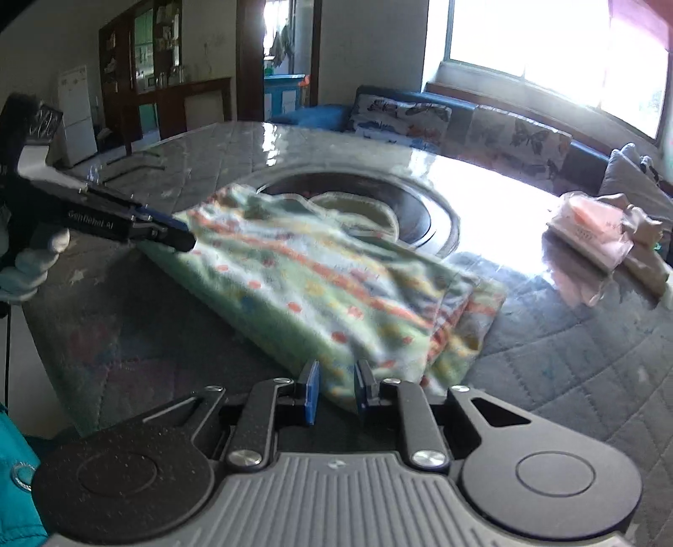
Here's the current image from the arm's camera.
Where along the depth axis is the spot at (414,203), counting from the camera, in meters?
about 0.396 m
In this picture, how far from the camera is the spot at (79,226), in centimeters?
about 14.7 cm
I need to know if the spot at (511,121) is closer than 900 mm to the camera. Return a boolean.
false
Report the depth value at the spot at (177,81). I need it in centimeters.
about 223.7 cm
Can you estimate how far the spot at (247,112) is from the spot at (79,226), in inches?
about 117.0 in
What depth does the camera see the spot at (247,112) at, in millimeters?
about 2527 mm
